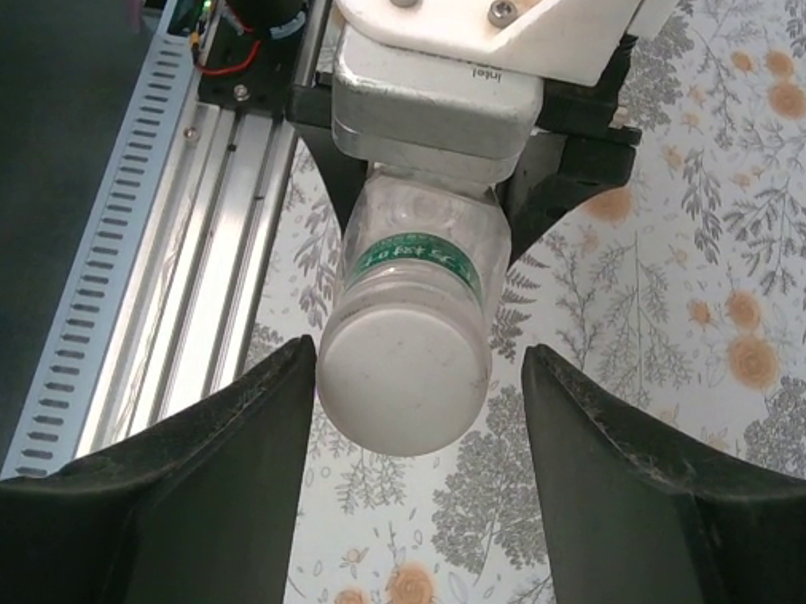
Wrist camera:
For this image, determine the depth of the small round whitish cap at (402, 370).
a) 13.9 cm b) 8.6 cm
a
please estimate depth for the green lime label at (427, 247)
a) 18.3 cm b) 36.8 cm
a
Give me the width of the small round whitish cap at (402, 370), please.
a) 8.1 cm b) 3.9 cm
b
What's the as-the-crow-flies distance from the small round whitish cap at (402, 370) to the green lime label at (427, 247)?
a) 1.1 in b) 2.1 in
b
